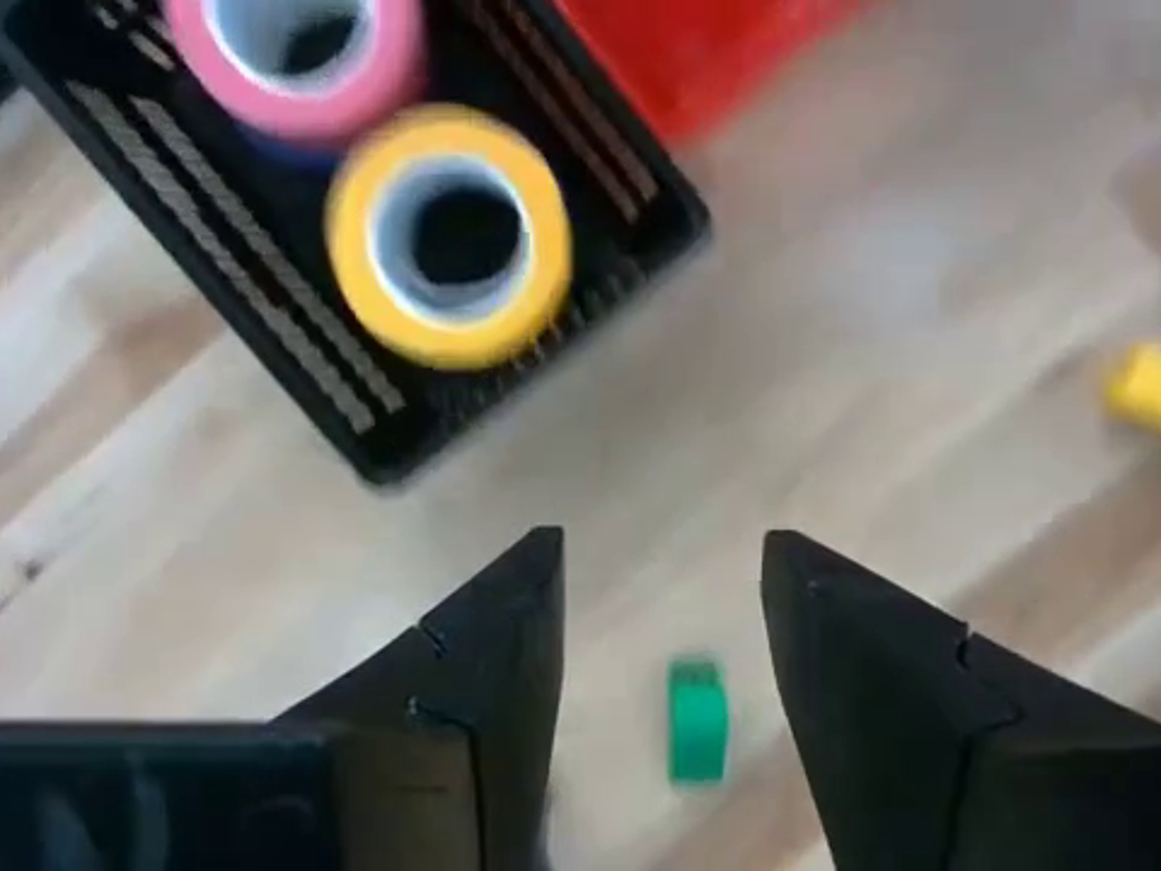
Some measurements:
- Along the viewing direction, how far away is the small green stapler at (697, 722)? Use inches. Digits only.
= 9.9
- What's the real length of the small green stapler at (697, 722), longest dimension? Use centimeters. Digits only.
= 4.3
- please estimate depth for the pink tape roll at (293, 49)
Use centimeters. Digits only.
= 23.2
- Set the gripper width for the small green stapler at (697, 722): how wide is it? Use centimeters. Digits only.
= 1.9
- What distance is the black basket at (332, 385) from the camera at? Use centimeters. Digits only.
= 21.3
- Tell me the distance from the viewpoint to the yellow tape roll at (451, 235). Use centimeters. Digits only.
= 23.0
